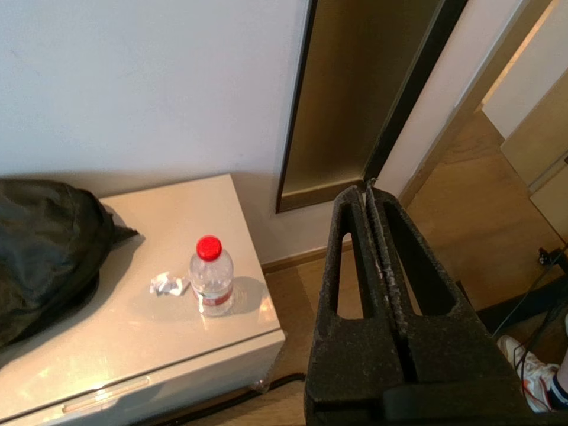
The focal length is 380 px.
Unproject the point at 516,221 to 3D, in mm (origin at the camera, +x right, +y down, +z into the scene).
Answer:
(1151, 42, 1802)

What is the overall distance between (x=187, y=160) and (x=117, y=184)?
0.142 metres

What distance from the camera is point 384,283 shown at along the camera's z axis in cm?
9.1

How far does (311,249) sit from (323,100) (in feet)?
2.626

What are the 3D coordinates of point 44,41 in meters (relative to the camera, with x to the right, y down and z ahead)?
(-0.292, -0.210, 0.483)

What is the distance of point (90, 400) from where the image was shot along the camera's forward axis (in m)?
0.593

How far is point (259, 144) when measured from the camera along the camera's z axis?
788mm

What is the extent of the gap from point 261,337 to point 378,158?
0.578 m

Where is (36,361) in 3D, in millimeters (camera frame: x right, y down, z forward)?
(-378, 228, 606)

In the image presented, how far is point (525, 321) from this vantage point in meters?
1.421

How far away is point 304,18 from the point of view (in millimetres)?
548

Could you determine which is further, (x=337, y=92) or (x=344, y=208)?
(x=337, y=92)

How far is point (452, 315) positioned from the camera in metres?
0.080

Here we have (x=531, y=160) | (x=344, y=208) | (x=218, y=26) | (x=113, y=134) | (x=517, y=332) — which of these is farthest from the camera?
(x=531, y=160)

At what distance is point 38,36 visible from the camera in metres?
0.478

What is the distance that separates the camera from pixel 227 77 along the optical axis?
610 mm

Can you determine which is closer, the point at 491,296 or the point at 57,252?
the point at 57,252

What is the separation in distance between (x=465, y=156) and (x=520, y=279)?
0.685 metres

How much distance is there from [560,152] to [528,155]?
0.182 metres

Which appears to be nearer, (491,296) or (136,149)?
(136,149)

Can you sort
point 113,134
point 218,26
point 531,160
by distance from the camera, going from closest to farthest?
1. point 218,26
2. point 113,134
3. point 531,160

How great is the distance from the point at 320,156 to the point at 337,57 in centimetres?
30.3

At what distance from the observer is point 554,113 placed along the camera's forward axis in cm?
165.3
